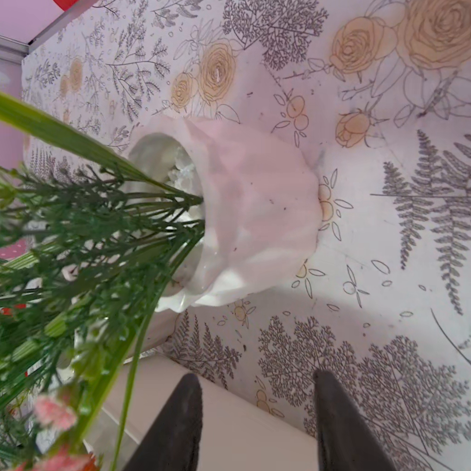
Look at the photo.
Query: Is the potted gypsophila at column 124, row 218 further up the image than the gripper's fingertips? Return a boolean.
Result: true
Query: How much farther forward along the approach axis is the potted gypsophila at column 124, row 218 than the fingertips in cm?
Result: 4.5 centimeters
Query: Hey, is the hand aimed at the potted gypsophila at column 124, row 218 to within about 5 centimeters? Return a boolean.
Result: false
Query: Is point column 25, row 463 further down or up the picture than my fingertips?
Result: down
